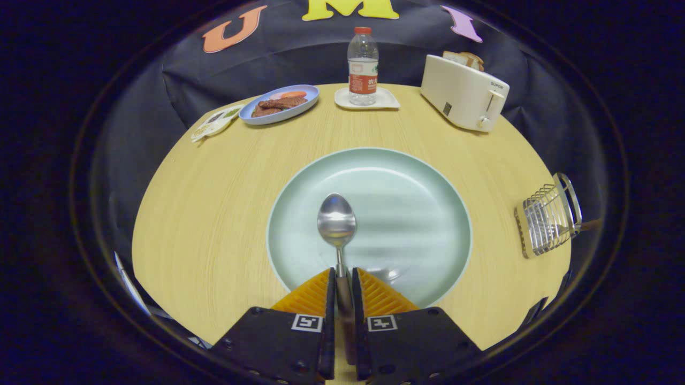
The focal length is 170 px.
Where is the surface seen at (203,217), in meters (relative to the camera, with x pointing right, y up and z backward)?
(-0.202, -0.034, -0.177)

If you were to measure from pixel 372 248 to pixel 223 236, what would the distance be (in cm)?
17.4

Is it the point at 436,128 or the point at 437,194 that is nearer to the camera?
the point at 437,194

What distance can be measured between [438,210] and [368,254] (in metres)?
0.093

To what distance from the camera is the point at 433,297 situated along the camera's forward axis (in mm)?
111

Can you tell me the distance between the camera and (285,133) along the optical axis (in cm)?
27.5

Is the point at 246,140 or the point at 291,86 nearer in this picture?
the point at 246,140

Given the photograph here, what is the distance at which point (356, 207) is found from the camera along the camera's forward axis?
0.580ft

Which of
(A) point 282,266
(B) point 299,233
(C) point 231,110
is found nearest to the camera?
(A) point 282,266

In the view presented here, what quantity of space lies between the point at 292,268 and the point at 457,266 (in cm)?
15.3

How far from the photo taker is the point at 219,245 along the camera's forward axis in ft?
0.512

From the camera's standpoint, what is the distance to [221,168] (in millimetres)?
231

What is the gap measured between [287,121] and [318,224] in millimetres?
267

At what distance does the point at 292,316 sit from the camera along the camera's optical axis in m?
0.061

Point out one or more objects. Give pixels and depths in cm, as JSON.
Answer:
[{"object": "blue oval dish", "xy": [279, 105], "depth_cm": 30.2}, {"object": "small flat packet", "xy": [216, 122], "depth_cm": 31.8}, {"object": "white toaster", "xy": [464, 91], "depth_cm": 19.8}, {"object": "spoon", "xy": [336, 220], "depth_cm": 16.4}, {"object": "small white coaster", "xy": [390, 100], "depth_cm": 33.8}, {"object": "pale green plate", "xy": [369, 224], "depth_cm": 16.6}]

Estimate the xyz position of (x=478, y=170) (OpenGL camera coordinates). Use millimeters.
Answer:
(213, 50, -217)

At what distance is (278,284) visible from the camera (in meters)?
0.136

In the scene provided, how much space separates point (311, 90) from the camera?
359mm
